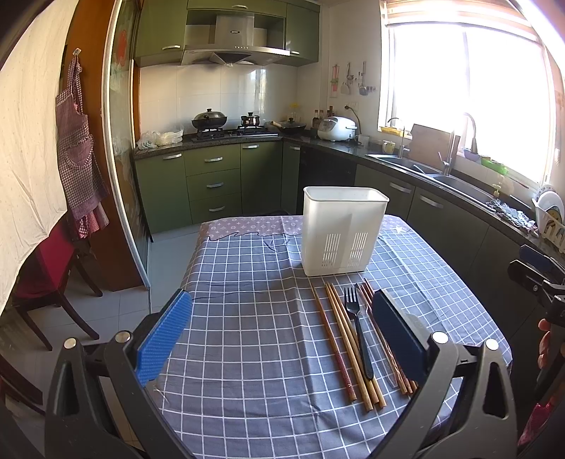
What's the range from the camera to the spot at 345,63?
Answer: 5.0 ft
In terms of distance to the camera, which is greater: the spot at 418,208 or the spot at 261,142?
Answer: the spot at 261,142
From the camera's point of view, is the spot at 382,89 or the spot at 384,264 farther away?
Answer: the spot at 382,89
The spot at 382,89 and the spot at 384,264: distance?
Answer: 5.4 ft
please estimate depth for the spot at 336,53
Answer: 5.1 ft
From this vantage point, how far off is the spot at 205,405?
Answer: 0.6 ft
